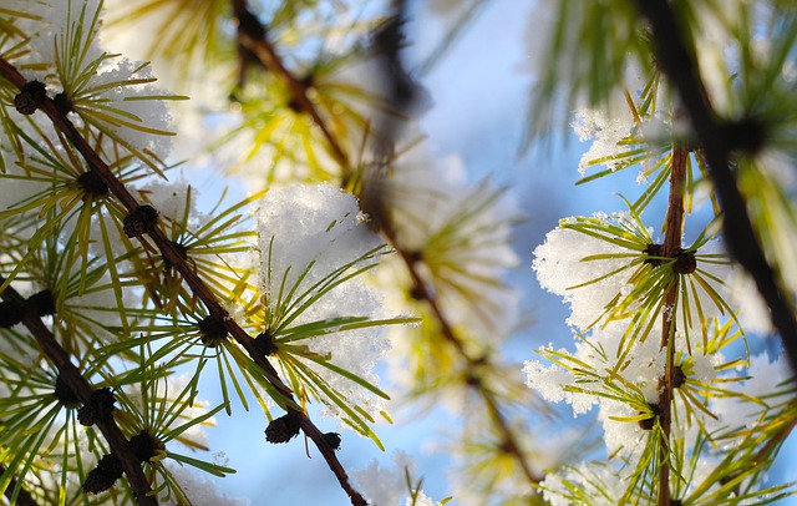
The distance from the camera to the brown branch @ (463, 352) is 10.8 inches.
